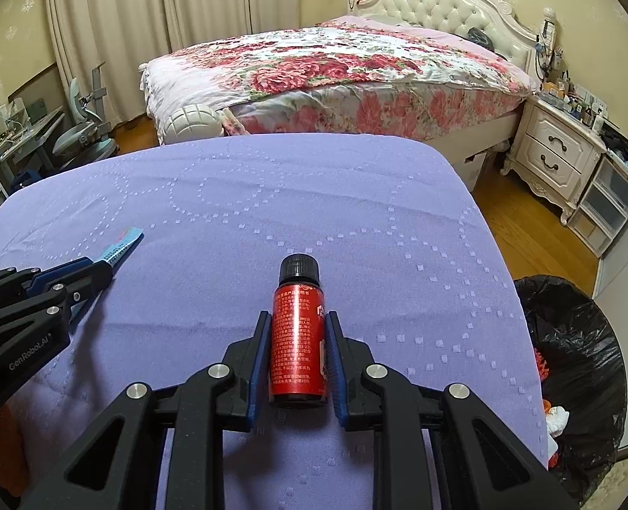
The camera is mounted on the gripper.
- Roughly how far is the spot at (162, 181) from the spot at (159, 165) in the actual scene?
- 3.5 centimeters.
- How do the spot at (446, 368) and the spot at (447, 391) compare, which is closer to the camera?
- The spot at (447, 391).
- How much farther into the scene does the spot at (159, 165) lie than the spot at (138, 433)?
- 18.6 centimeters.
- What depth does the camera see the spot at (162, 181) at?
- 21.1 centimeters.
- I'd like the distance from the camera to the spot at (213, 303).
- 13.5 centimeters.
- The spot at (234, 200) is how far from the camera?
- 18.7 centimeters.
